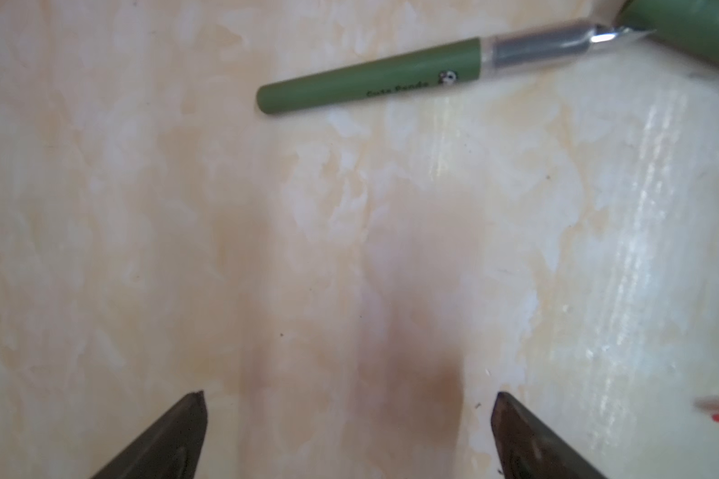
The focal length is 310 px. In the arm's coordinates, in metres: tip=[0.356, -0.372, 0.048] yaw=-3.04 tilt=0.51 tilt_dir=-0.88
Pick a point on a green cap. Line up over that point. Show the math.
Green cap: at (710, 16)
Going straight down, the gripper lands at: (367, 363)
Offset right in the image ≈ 0.096 m
Offset up in the image ≈ 0.105 m
Image right, in the arm's axes = (cos(yaw), sin(yaw)) = (cos(-3.04), sin(-3.04)) = (-0.995, -0.101)
Image up, in the arm's axes = (-sin(yaw), cos(yaw)) = (0.101, -0.995)
Move = offset right × image right + offset up × image up = 0.096 × (-0.995, -0.101) + 0.105 × (0.101, -0.995) = (-0.085, -0.114) m
Target = tip + move = (0.356, -0.372) + (-0.085, -0.114) = (0.271, -0.486) m
Distance to move = √((-0.085)² + (-0.114)²) = 0.142 m
Already lined up (within 0.02 m)? 0.142 ≥ 0.02, so no
